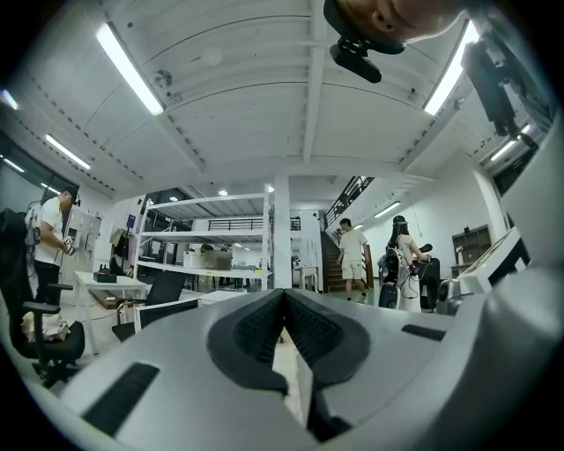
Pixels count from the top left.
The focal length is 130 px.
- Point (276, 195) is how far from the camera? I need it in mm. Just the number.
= 1908
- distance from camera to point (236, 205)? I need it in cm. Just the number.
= 167.6
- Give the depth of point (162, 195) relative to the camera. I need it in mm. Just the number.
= 4178
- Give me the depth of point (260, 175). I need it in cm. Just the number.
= 219.2
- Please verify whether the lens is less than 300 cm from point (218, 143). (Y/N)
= Y.
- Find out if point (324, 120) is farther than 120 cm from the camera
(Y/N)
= Y.
